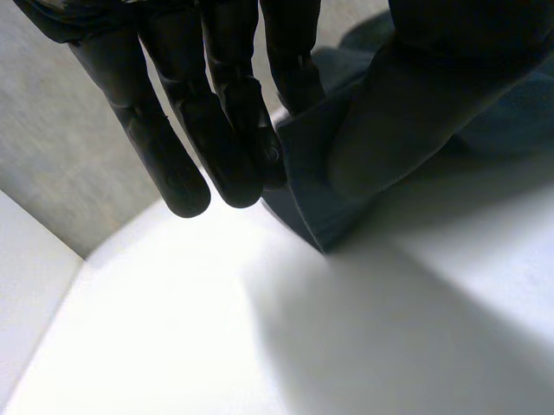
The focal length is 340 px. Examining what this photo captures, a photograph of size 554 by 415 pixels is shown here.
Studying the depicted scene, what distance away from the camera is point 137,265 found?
1.392 ft

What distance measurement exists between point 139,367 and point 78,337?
0.159m

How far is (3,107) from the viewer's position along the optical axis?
0.545 meters

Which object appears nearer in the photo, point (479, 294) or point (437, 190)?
point (479, 294)

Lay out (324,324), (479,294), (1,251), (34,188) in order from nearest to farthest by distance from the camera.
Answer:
1. (479,294)
2. (324,324)
3. (1,251)
4. (34,188)

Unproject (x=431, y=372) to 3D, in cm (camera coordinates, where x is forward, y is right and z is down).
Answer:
(13.3, 6.1, 6.4)

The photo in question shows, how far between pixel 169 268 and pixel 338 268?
0.698ft

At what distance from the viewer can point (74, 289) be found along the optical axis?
20.45 inches

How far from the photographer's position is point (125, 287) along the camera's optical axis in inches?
15.26

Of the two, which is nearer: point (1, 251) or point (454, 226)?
point (454, 226)

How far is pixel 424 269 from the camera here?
172 millimetres

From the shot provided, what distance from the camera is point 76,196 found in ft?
2.031

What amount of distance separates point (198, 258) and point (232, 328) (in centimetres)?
13.0

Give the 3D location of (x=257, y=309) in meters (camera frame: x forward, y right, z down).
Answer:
(0.222, -0.013, 0.065)

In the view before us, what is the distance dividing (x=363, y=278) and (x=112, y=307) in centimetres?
29.0

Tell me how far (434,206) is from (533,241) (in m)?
0.057

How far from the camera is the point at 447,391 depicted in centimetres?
12.5

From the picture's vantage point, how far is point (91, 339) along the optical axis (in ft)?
1.083

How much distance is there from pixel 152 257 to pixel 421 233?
1.068ft

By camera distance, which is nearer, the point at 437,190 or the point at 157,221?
the point at 437,190

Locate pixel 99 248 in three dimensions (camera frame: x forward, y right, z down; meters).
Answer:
(0.628, -0.330, 0.071)

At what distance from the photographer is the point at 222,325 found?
228mm

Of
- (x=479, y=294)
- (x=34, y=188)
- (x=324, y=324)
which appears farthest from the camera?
(x=34, y=188)
